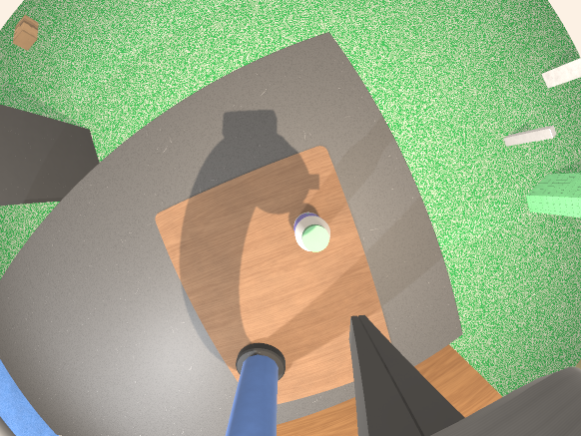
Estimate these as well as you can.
As for the bottle at (312, 232) and the point at (356, 194), the farther away is the point at (356, 194).
As for the point at (385, 13) and the point at (197, 418), the farther away is the point at (385, 13).
As for the point at (534, 236) and the point at (396, 218), the farther away is the point at (534, 236).
